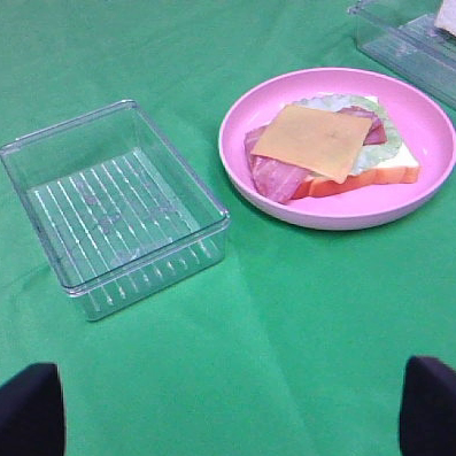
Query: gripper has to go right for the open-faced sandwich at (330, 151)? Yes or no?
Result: Yes
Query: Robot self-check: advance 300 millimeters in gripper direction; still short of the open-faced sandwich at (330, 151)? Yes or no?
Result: Yes
